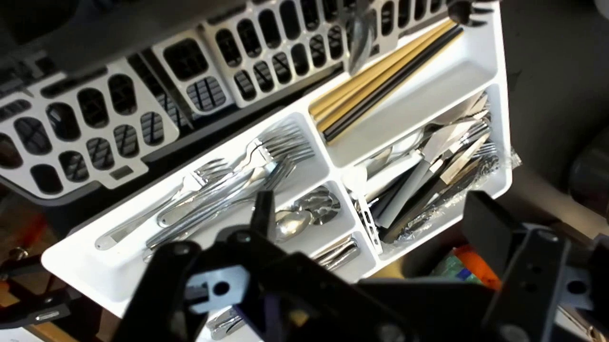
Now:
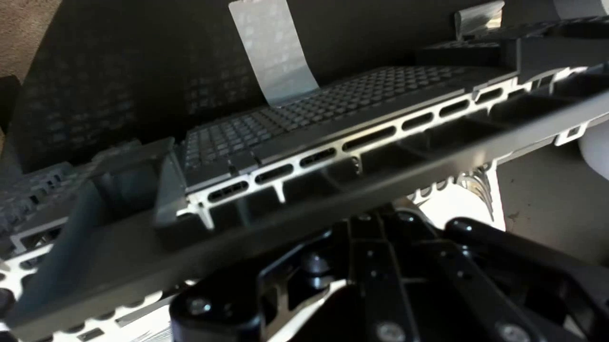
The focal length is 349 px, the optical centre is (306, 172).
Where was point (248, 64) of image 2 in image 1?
out of view
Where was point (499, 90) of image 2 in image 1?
out of view
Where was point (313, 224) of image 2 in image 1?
on the gripper
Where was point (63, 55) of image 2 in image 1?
out of view
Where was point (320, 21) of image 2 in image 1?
out of view
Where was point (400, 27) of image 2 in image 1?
out of view
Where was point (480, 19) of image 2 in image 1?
out of view
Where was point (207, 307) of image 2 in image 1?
on the gripper
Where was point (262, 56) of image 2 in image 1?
out of view
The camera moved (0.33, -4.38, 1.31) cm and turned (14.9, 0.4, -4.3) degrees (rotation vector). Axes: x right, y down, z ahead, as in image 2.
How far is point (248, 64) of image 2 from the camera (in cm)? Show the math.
Same point in image 1: out of view, so can't triangulate
Estimated depth ≈ 30.4 cm
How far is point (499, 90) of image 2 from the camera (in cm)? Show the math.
Same point in image 1: out of view, so can't triangulate
Estimated depth ≈ 20.8 cm
